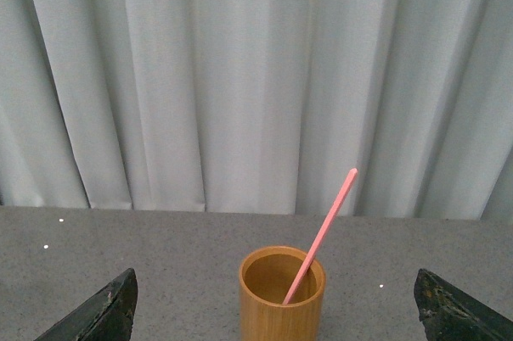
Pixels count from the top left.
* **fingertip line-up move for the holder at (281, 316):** 2.6 cm to the right; 16.2 cm down.
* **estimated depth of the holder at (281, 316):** 29.1 cm.
